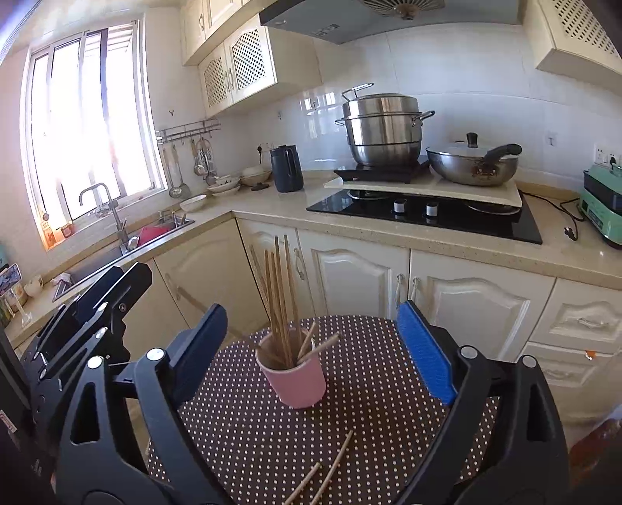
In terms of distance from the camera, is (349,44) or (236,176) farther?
(236,176)

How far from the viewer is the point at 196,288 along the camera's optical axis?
986mm

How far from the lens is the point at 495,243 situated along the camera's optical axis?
1.455 ft

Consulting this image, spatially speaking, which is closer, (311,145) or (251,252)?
(251,252)

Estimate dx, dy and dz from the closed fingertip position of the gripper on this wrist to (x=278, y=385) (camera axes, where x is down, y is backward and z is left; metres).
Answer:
(0.153, -0.139, 0.045)

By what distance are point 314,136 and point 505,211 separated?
1091mm

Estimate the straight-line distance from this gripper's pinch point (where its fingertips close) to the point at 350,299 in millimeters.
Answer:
726

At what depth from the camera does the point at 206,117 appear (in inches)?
54.30

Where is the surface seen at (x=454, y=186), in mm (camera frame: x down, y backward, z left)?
(-155, -602, -415)

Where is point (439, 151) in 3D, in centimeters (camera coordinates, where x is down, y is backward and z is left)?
(-25.2, -58.7, -36.4)

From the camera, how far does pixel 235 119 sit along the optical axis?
1.533 m

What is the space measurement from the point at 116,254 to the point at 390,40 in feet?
5.526

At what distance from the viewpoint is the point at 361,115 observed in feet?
2.278

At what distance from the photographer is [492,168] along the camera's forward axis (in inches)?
18.58

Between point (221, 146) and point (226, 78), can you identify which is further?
point (221, 146)

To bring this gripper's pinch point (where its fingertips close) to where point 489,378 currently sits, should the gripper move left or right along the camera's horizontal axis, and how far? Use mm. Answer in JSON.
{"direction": "right", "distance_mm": 58}

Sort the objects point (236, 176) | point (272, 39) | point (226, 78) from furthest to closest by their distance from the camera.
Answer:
point (236, 176) > point (226, 78) > point (272, 39)

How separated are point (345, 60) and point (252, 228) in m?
0.955

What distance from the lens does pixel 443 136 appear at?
0.856 m

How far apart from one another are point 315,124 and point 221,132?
0.697 meters

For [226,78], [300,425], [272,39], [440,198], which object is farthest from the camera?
[226,78]

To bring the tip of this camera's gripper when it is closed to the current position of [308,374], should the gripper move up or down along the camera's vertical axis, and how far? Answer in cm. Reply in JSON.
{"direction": "down", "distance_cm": 13.7}

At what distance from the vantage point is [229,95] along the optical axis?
1148mm

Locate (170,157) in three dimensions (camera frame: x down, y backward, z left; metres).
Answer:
(-0.518, -1.267, 0.901)

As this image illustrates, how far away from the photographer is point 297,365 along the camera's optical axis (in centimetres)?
28.7

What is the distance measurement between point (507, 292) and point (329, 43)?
4.315 ft

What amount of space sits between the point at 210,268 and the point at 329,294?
0.557 metres
